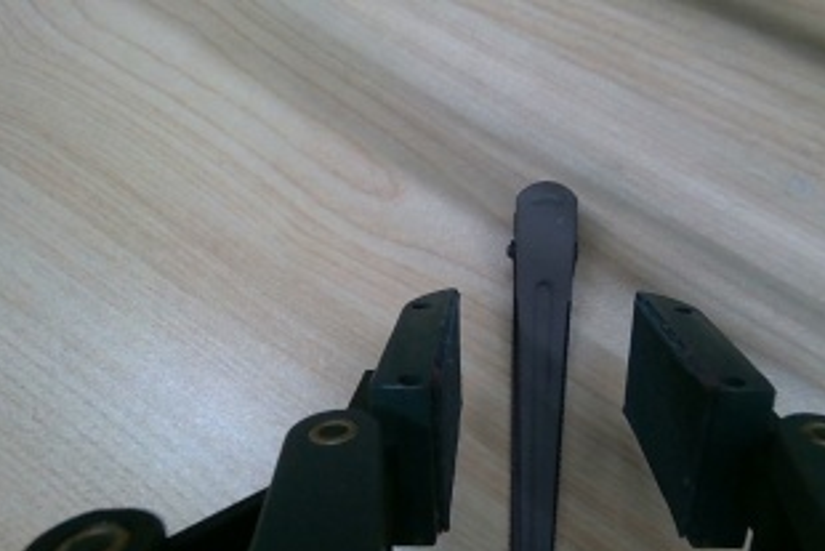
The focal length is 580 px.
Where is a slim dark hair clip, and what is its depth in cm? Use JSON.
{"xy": [541, 400], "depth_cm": 11.2}
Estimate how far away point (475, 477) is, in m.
0.114
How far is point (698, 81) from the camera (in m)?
0.131
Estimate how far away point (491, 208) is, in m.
0.127
